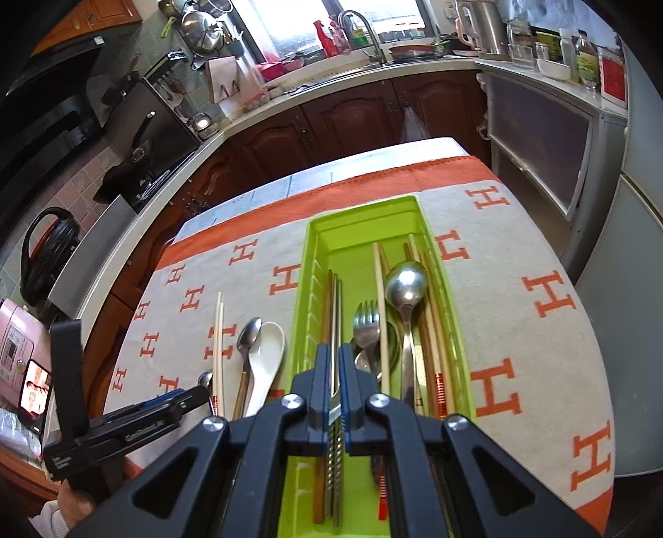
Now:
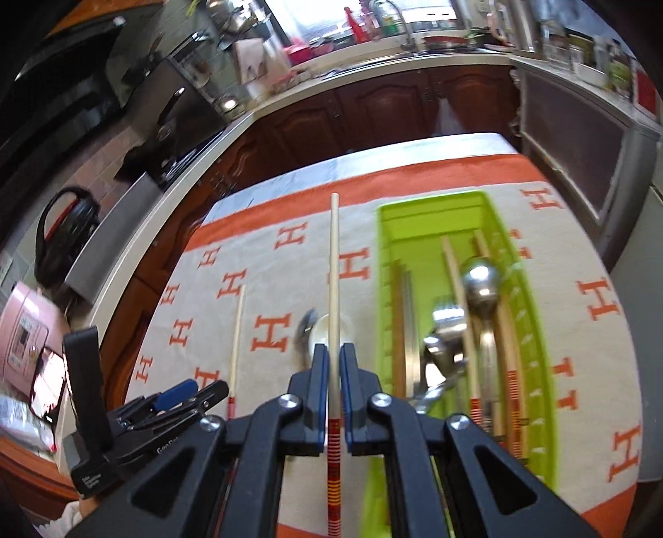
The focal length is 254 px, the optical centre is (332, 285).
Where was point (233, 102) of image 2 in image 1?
[206, 121]
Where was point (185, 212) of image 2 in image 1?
[157, 231]
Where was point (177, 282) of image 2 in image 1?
[148, 299]
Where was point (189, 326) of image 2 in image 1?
[156, 339]
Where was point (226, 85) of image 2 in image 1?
[200, 104]
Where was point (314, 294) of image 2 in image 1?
[256, 305]
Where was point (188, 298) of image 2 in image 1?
[156, 313]
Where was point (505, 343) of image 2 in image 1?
[431, 346]
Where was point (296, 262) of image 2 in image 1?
[245, 276]
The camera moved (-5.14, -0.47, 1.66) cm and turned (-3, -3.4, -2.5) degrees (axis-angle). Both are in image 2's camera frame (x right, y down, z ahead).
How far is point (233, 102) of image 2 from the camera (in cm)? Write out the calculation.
In image 1: (206, 121)
Lens distortion: too large to triangulate
Estimated depth ≈ 89.2 cm
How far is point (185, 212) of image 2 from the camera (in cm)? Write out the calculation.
In image 1: (157, 231)
Lens distortion: too large to triangulate
Estimated depth ≈ 57.6 cm
